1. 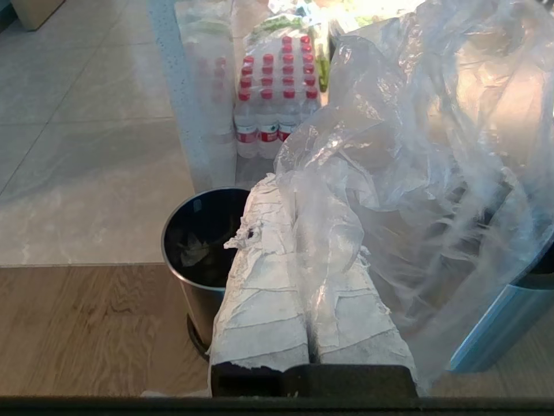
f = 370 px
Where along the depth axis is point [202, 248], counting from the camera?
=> The z-distance from the camera to point [202, 248] is 68.0 centimetres.
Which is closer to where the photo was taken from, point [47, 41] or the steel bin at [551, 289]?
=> Depth-wise, of point [47, 41] and the steel bin at [551, 289], the nearer is the steel bin at [551, 289].
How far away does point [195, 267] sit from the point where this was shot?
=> The z-distance from the camera to point [195, 267] is 65.9 centimetres.
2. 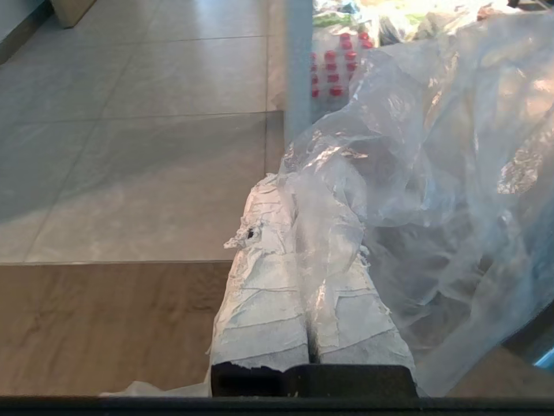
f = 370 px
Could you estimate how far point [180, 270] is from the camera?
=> Point [180, 270] lies at roughly 87.1 centimetres from the camera.
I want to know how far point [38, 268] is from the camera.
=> In this image, the depth of point [38, 268] is roughly 87.6 centimetres.
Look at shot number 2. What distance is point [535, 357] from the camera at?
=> The camera sees point [535, 357] at a depth of 71.4 centimetres.
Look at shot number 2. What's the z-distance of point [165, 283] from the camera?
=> Judging by eye, point [165, 283] is 84.5 centimetres from the camera.
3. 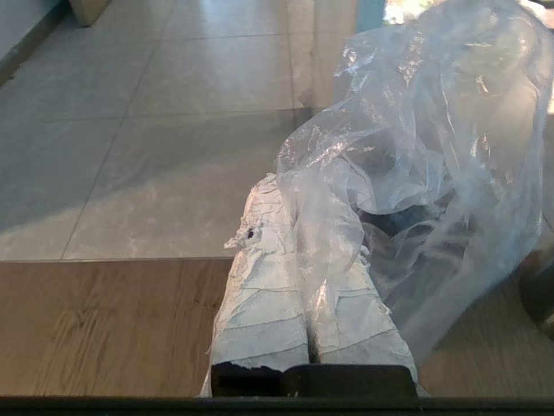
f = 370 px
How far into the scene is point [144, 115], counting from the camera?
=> Point [144, 115] is at a depth of 129.9 centimetres.
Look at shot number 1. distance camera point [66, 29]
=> Point [66, 29] is at a depth of 183.7 centimetres.
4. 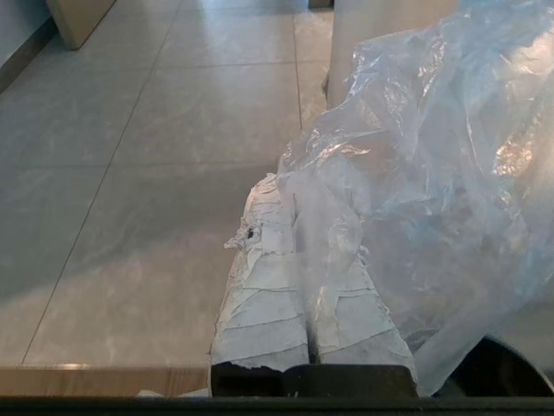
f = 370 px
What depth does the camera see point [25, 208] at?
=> Relative to the camera, point [25, 208] sits at a depth of 101.5 centimetres.
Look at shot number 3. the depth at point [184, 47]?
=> Looking through the camera, point [184, 47] is about 164.0 centimetres away.
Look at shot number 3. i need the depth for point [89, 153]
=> The image puts point [89, 153] at a depth of 116.7 centimetres.
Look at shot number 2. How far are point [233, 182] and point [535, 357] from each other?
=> The direct distance between point [233, 182] and point [535, 357] works out to 78.3 centimetres.
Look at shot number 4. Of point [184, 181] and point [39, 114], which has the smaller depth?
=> Point [184, 181] and point [39, 114] differ in depth, and the closer of them is point [184, 181].
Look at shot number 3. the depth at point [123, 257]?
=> Seen from the camera, point [123, 257] lies at a depth of 89.6 centimetres.
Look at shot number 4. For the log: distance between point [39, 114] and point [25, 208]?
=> Taking depth into account, point [39, 114] and point [25, 208] are 49.8 centimetres apart.
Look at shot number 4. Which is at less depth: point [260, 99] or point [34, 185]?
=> Measured from the camera, the closer of point [260, 99] and point [34, 185] is point [34, 185].
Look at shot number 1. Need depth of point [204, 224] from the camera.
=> Point [204, 224] is at a depth of 66.4 centimetres.
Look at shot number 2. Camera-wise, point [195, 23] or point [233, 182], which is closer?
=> Checking point [195, 23] against point [233, 182], the one with less depth is point [233, 182].
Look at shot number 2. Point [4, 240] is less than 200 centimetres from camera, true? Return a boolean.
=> true
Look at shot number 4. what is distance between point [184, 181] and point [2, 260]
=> From point [184, 181] to point [2, 260] it is 50.1 centimetres.
